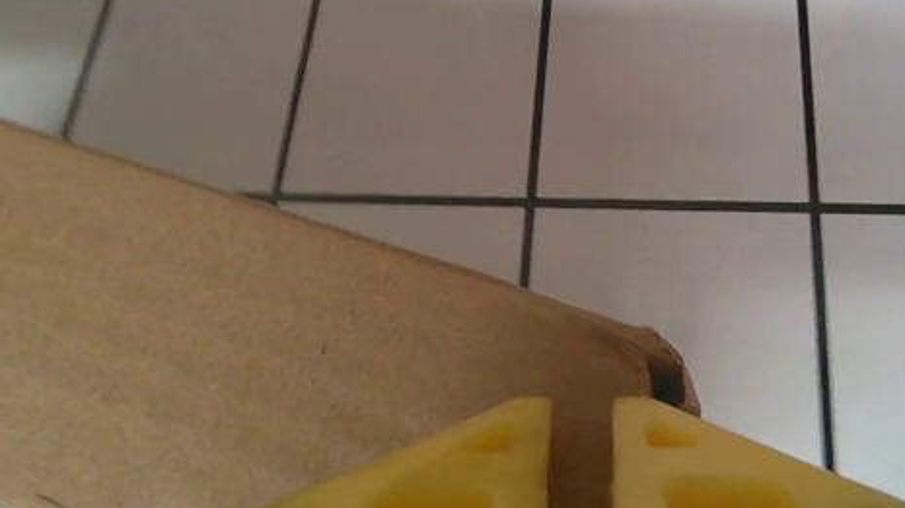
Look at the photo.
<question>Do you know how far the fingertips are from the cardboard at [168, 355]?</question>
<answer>Approximately 61 mm</answer>
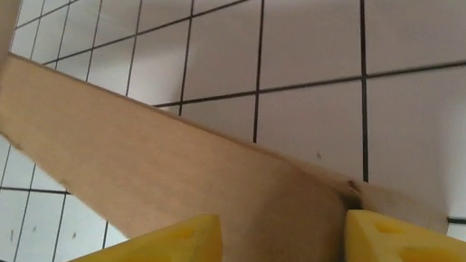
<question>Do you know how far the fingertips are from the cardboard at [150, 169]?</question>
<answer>Approximately 61 mm</answer>
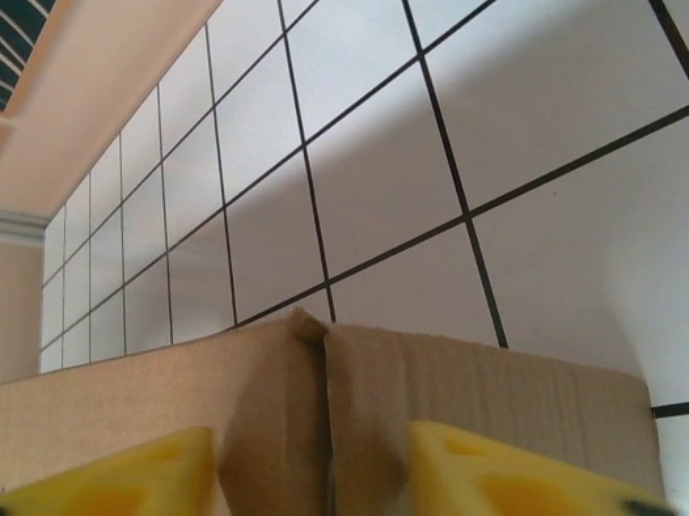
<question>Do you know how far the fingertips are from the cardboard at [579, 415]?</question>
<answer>Approximately 87 mm</answer>
